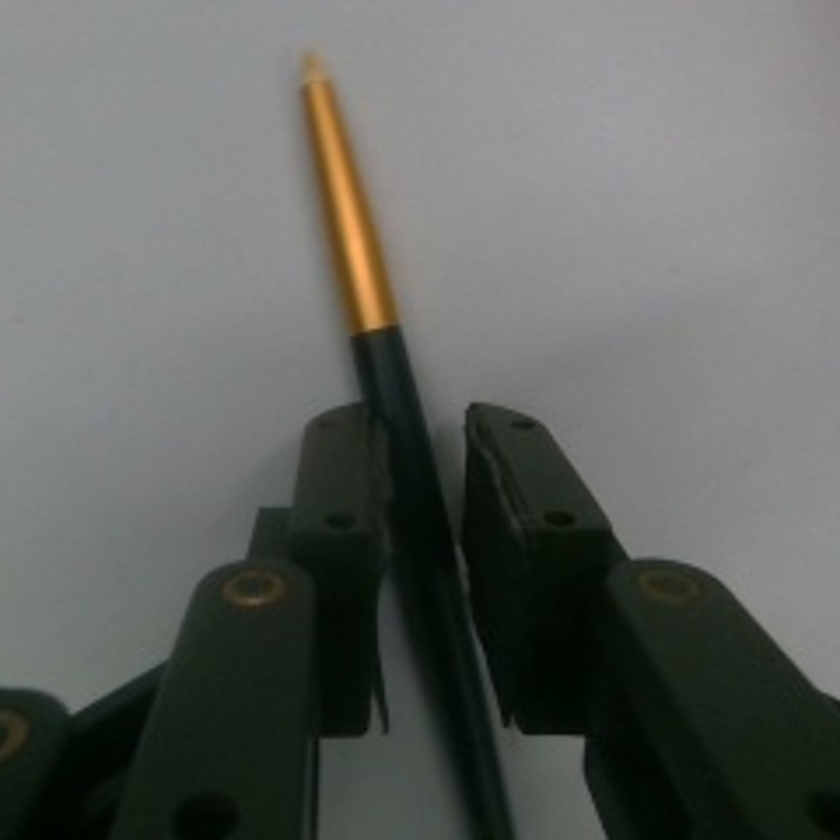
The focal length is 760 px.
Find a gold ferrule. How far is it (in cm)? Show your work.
Pixel: (344, 201)
Opposite edges: (308, 58), (375, 326)
Span in pixels = sqrt((375 - 308)^2 + (326 - 58)^2) = 276 px
Real span ≈ 4.0 cm
Distance = focal length * real span / span in pixels = 760 * 4.0 / 276 = 11.0 cm
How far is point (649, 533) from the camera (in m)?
0.115
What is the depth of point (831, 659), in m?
0.118
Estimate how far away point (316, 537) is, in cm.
7.0
